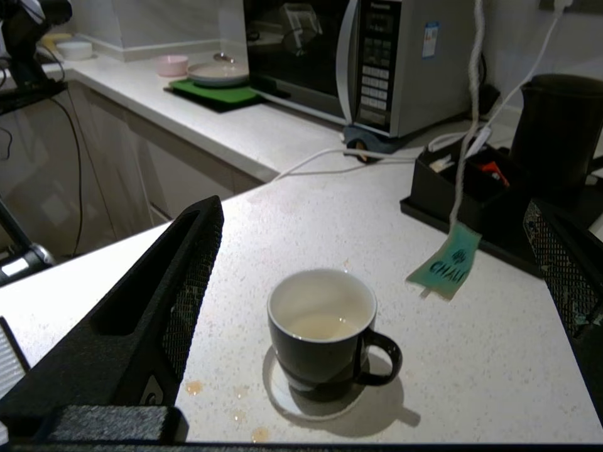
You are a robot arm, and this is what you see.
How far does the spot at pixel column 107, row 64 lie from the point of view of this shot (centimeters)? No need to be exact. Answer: 140 centimeters
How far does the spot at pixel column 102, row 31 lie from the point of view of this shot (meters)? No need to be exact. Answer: 1.45 meters
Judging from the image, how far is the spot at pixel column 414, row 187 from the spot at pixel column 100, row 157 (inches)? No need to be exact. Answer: 52 inches
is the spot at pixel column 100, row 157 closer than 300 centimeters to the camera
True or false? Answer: True
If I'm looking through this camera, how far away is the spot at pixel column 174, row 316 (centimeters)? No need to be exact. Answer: 10 centimeters
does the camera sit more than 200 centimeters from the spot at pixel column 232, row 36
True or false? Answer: False
